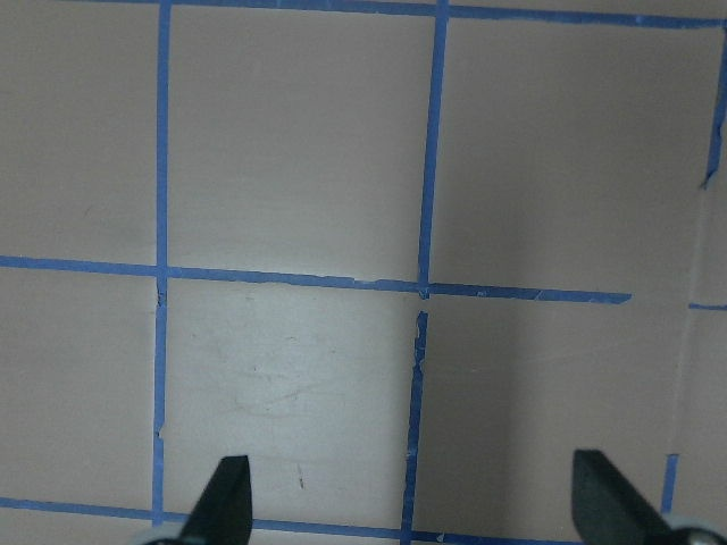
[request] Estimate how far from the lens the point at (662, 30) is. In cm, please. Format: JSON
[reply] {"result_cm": 45}
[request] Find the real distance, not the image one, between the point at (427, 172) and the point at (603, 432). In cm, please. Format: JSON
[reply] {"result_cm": 29}
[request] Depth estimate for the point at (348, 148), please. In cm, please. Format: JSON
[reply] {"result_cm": 47}
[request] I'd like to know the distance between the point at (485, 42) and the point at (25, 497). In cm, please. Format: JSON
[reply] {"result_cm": 61}
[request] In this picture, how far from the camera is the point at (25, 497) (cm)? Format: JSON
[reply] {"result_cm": 51}
